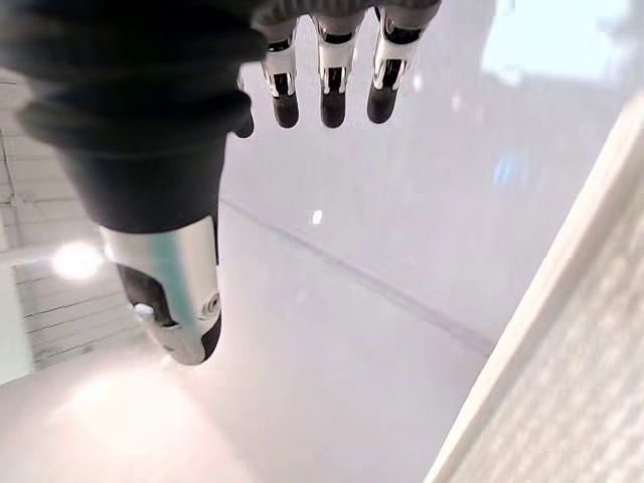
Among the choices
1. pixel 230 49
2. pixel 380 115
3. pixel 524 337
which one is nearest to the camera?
pixel 230 49

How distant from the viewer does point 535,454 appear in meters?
0.208

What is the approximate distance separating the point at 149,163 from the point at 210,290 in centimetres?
4.5

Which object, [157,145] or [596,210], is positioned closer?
[157,145]

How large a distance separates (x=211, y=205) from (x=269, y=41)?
58 millimetres

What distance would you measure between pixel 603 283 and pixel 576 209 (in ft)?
0.148

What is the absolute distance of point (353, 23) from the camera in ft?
0.310

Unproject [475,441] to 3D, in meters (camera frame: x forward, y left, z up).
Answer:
(0.238, -0.127, -0.139)

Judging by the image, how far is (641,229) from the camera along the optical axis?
6.64 inches

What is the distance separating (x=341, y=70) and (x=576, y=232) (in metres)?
0.162

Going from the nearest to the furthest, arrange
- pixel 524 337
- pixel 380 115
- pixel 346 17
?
pixel 346 17 < pixel 380 115 < pixel 524 337

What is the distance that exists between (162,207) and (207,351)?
5.6 cm

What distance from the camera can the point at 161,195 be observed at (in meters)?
0.061

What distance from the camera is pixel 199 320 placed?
0.303ft

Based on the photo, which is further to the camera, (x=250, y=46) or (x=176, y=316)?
(x=176, y=316)

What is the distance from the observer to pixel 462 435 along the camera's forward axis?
241 mm

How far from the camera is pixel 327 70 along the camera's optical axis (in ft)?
0.472

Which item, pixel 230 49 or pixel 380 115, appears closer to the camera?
pixel 230 49

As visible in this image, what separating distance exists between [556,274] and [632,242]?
39 millimetres

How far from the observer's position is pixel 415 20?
8.9cm

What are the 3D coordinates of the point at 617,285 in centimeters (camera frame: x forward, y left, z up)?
(17.8, -17.6, -1.7)

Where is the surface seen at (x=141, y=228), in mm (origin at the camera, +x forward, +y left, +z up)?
(64, 33, 5)

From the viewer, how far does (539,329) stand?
0.660ft
